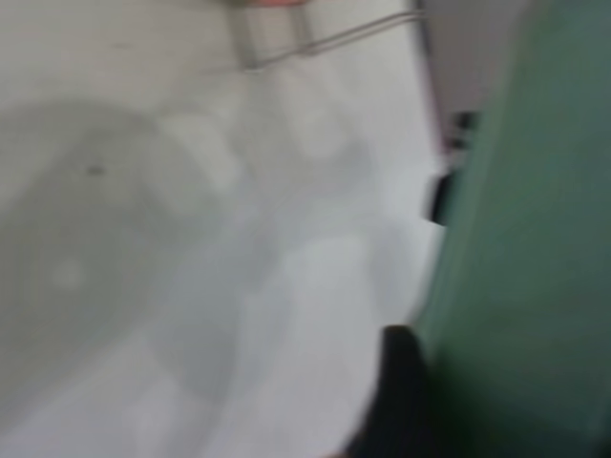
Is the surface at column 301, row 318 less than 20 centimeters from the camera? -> no
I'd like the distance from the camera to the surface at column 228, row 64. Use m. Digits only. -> 0.344
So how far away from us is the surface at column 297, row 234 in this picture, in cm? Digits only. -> 40.1
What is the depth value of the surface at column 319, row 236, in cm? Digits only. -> 42.8
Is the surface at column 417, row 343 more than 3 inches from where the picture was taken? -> yes
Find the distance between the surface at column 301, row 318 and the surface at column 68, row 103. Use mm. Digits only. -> 210
